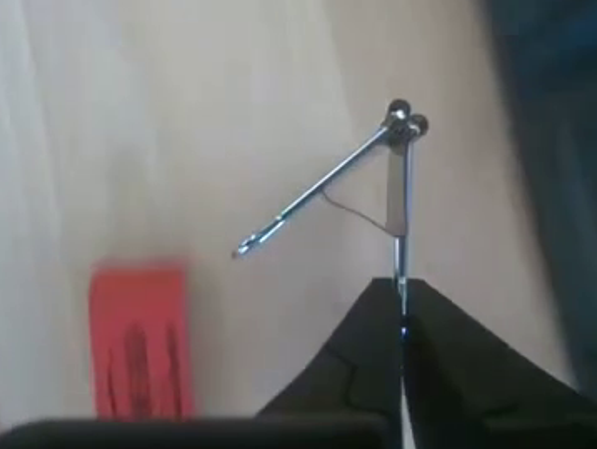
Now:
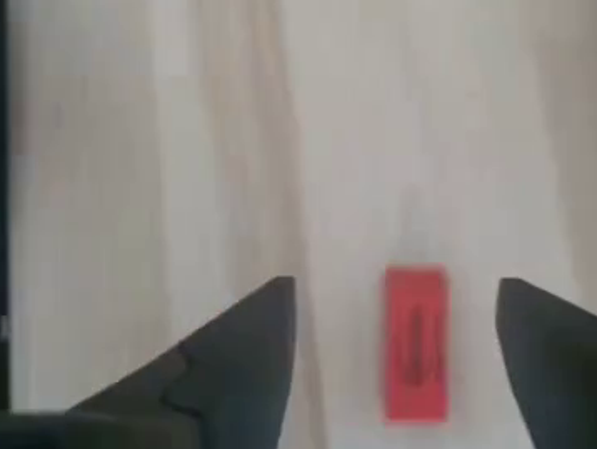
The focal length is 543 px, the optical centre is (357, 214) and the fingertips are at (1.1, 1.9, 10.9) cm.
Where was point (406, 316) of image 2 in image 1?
[120, 340]
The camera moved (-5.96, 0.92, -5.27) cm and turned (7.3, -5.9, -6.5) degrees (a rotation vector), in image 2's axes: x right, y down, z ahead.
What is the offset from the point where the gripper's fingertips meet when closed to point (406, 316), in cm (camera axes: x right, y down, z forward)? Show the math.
Same point in image 1: (120, 340)
Lens distortion: small
With the camera's turn undone = (120, 340) rotated by (-7.3, 5.9, 6.5) degrees = (161, 384)
Disparity in x = 161 − 406 = -245 px
Pixels from centre = 161 − 357 = -196 px
Depth = (focal length × move right − pixels from centre × move ahead) / disparity = (543 × (-5.96) − (-196) × (-5.27)) / (-245) = (-3236.28 − 1032.92) / (-245) = -4269.2 / (-245) = 17.4 cm
Right of the camera = (x − centre x) × depth / focal length = (406 − 357) × 17.4 / 543 = 1.6 cm
Down from the camera = (y − centre y) × depth / focal length = (316 − 214) × 17.4 / 543 = 3.3 cm
From the fingertips = (right, down, depth) − fingertips = (1.6, 3.3, 17.4) − (1.1, 1.9, 10.9) = (0.5, 1.4, 6.5) cm
Between the fingers? no
